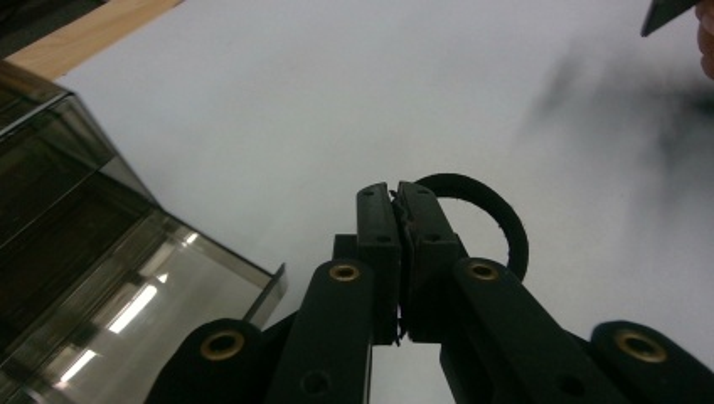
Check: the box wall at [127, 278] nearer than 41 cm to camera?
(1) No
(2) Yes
2

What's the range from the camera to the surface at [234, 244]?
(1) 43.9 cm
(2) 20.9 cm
2

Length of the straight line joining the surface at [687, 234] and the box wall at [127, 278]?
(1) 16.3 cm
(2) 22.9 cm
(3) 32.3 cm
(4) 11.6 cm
3

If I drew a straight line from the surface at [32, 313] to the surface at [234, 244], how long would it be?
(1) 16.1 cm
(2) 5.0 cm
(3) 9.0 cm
3

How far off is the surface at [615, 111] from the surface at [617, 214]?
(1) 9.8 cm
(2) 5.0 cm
1

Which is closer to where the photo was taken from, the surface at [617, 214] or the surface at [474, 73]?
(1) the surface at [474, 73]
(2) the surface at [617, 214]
2

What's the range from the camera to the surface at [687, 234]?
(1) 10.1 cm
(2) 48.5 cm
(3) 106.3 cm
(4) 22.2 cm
4

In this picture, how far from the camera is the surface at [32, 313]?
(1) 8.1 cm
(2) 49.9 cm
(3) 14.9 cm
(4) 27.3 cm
3

